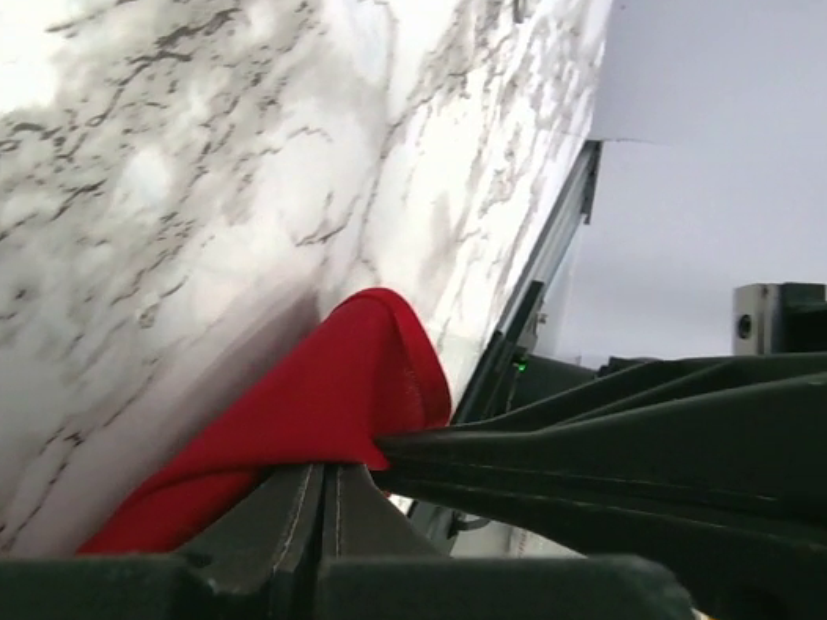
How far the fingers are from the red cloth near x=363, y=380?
0.9in
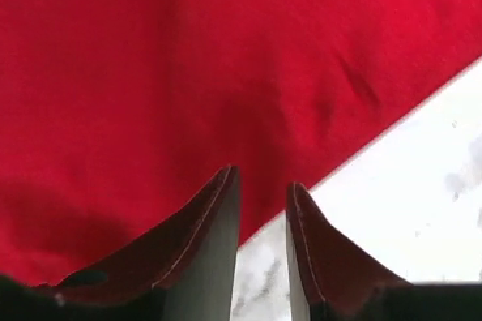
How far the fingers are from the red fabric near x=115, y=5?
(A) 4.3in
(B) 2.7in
B
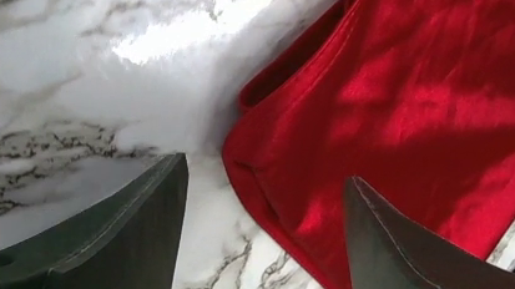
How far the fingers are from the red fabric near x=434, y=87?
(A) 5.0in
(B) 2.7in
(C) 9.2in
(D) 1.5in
A
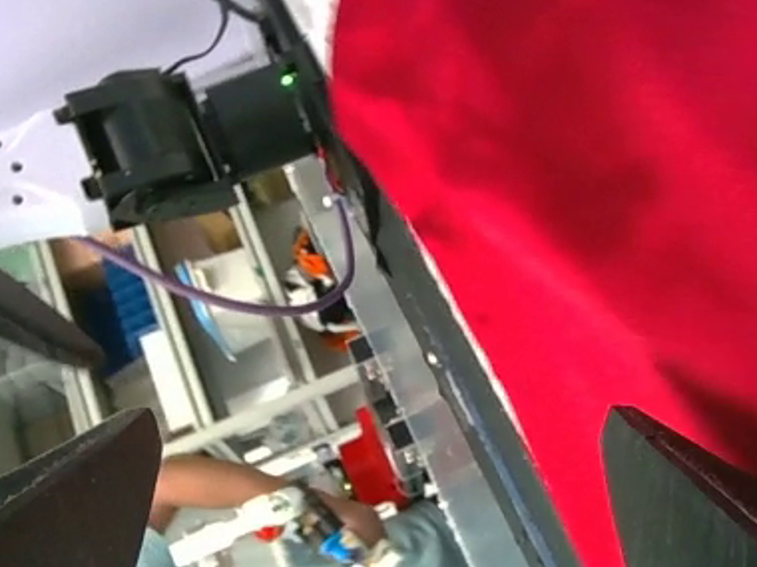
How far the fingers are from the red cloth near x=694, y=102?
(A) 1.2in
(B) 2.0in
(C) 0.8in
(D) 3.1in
D
